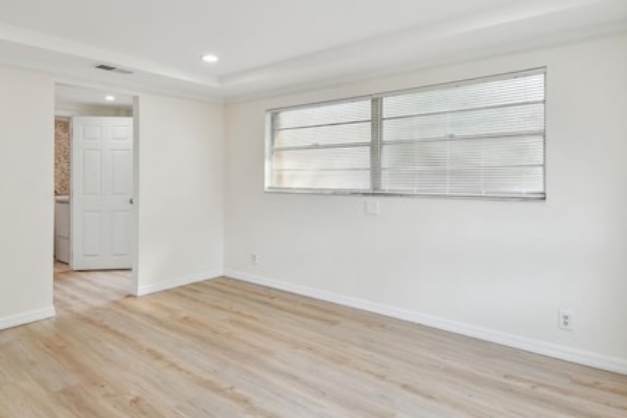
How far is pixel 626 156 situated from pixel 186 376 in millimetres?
3204

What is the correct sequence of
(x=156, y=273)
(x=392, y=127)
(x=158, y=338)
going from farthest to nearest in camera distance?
1. (x=156, y=273)
2. (x=392, y=127)
3. (x=158, y=338)

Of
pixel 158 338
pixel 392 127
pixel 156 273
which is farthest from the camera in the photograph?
pixel 156 273

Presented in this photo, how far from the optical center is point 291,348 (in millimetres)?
3184

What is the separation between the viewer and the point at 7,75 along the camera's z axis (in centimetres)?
324

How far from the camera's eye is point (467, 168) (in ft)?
11.3

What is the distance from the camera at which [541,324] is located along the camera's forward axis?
317 cm

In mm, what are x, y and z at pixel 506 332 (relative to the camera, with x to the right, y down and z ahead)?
(1468, 933, 3318)

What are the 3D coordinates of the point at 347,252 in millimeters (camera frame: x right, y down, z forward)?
(333, 426, 4195)

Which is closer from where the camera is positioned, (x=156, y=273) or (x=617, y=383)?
(x=617, y=383)

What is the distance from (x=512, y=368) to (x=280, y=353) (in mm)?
1592

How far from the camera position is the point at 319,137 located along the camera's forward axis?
4.48 m

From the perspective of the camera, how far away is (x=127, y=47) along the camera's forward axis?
10.8ft

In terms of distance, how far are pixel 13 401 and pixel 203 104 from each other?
3.57m

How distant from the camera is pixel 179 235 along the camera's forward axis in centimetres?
480

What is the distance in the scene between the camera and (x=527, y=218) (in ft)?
10.4

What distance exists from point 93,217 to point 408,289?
13.8ft

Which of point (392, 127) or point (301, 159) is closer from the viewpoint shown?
point (392, 127)

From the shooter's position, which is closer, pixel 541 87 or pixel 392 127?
pixel 541 87

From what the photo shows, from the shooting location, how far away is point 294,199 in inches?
181

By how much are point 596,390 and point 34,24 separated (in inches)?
174

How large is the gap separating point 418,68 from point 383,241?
1607 mm

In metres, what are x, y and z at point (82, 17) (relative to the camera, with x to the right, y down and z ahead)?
(-1.60, -1.32, 2.63)
